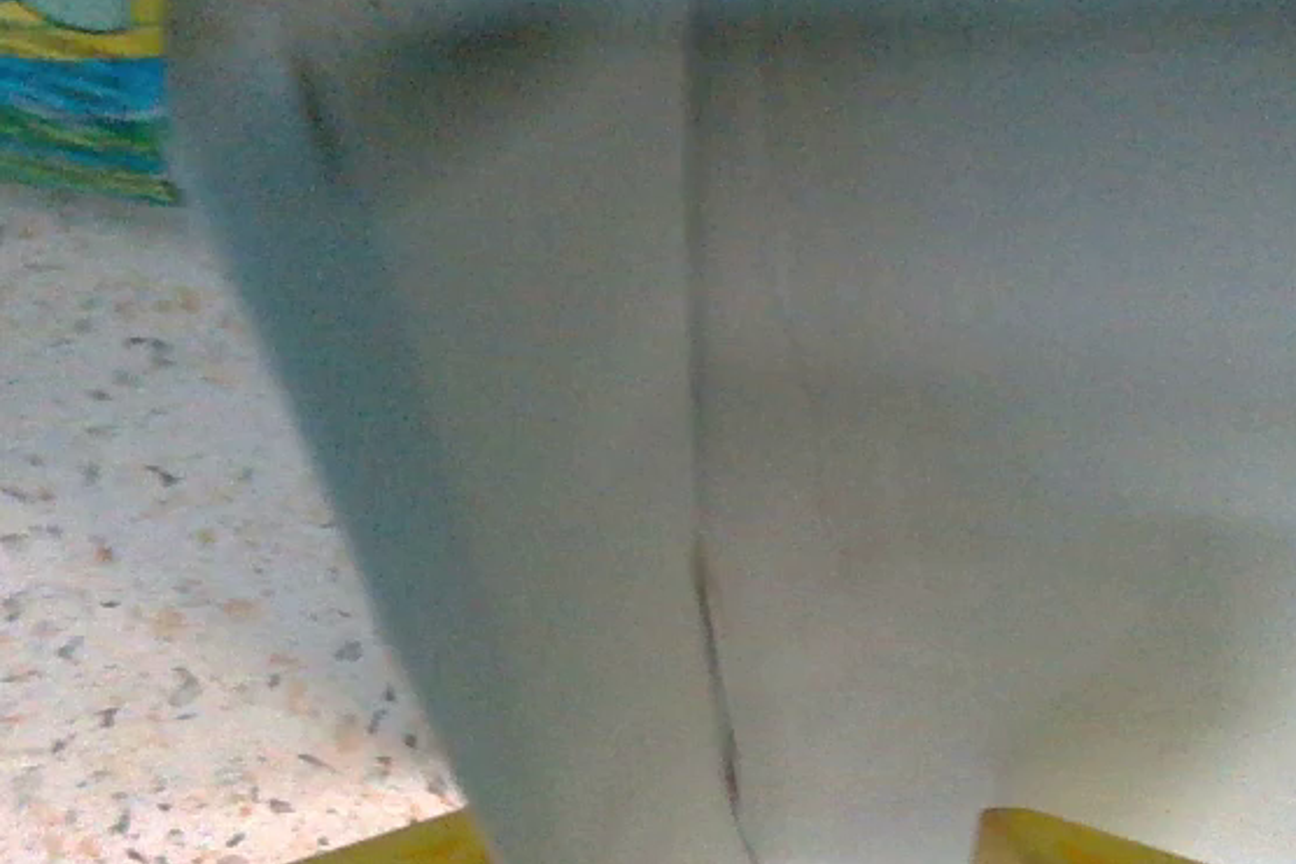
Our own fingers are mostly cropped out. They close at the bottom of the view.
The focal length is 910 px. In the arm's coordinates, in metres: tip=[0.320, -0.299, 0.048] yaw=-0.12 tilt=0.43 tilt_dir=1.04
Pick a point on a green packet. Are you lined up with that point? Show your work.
Green packet: pixel (80, 24)
Where the gripper would land: (716, 748)
Offset right in the image ≈ -0.062 m
Offset up in the image ≈ 0.081 m
Image right, in the arm's axes = (cos(yaw), sin(yaw)) = (cos(-0.12), sin(-0.12)) = (0.993, -0.120)
Image up, in the arm's axes = (-sin(yaw), cos(yaw)) = (0.120, 0.993)
Move = offset right * image right + offset up * image up = -0.062 * (0.993, -0.120) + 0.081 * (0.120, 0.993) = (-0.052, 0.088) m
New position = tip + move = (0.320, -0.299) + (-0.052, 0.088) = (0.268, -0.211) m
Distance to move = sqrt((-0.052)^2 + 0.088^2) = 0.102 m
Lined up (within 0.02 m)? 0.102 >= 0.02, so no
